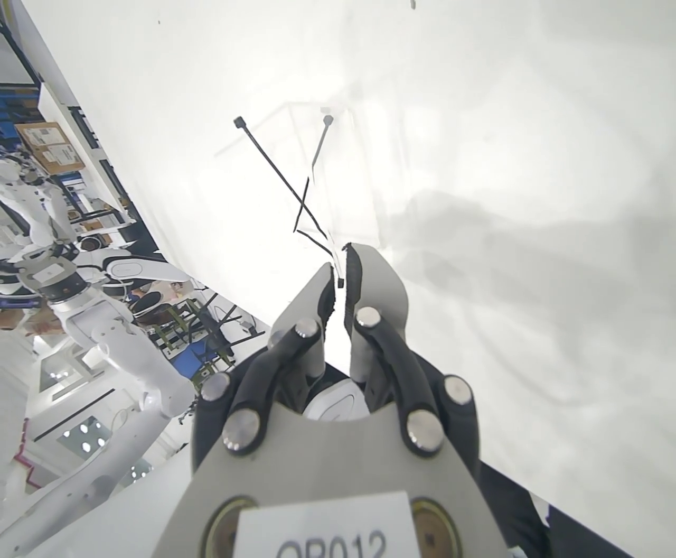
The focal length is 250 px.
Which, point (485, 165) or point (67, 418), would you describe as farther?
point (67, 418)

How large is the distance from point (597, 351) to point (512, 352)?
0.111ft

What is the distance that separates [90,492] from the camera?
1.613 feet

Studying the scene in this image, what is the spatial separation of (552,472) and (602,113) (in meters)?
0.198

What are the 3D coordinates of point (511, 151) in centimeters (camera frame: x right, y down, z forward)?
(6.9, -4.7, 9.7)

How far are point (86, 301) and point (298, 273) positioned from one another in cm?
57.0

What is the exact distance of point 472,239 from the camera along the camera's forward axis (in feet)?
0.398

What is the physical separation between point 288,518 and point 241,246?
0.991ft

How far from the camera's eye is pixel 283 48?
0.140m

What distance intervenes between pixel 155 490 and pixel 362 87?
65.0cm

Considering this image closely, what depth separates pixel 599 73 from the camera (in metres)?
0.074

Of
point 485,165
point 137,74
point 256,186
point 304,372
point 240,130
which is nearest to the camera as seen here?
point 304,372

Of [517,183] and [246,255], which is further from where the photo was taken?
[246,255]

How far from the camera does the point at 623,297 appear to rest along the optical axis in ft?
0.307

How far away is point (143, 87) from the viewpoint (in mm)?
280

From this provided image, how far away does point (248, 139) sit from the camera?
0.201m

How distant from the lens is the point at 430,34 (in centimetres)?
9.6

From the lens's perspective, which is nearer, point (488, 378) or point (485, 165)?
point (485, 165)

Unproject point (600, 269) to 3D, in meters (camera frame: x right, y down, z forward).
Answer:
(0.103, 0.001, 0.095)

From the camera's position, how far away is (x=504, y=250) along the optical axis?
4.51 inches

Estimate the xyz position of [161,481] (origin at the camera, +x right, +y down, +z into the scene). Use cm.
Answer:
(-32.1, 38.0, 41.3)

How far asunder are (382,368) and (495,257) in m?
0.086

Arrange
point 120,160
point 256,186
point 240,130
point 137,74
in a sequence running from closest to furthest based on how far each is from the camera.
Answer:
point 240,130, point 256,186, point 137,74, point 120,160
